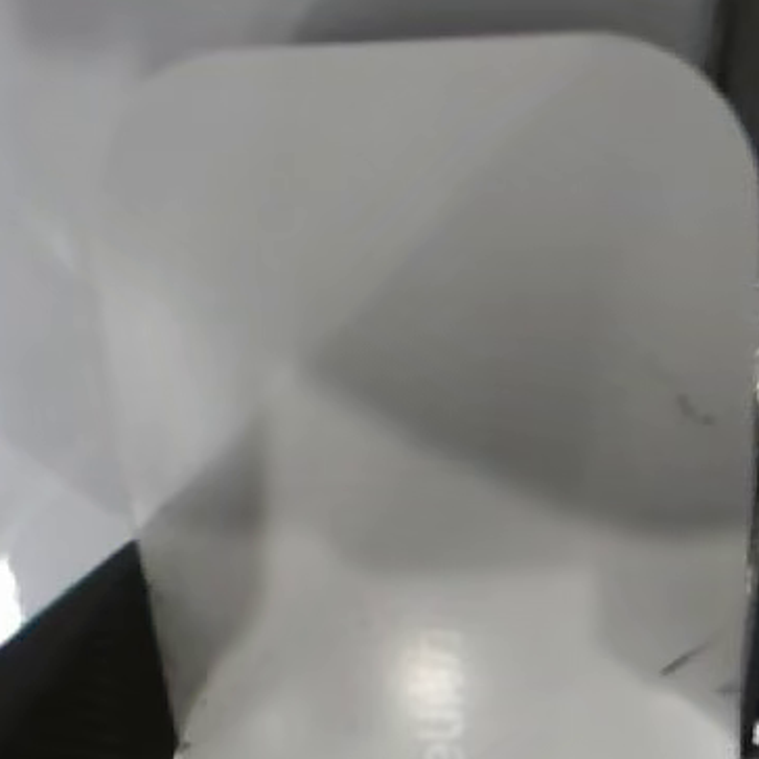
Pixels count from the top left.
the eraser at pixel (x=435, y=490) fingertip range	1.0 in.
